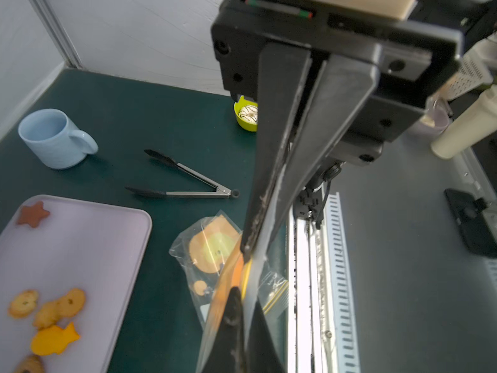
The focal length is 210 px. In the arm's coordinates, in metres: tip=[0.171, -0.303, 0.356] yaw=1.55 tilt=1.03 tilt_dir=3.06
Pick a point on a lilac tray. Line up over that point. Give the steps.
Lilac tray: pixel (83, 249)
Going straight down, the gripper lands at: (223, 317)
Offset right in the image ≈ -0.275 m
Offset up in the image ≈ 0.108 m
Image right, in the arm's axes = (cos(yaw), sin(yaw)) = (cos(1.55), sin(1.55)) = (0.021, 1.000)
Image up, in the arm's axes = (-sin(yaw), cos(yaw)) = (-1.000, 0.021)
Move = offset right · image right + offset up · image up = -0.275 · (0.021, 1.000) + 0.108 · (-1.000, 0.021) = (-0.114, -0.273) m
New position = tip + move = (0.171, -0.303) + (-0.114, -0.273) = (0.057, -0.576) m
Length of the move = √((-0.114)² + (-0.273)²) = 0.296 m
Lined up already (within 0.02 m)? 0.296 ≥ 0.02, so no
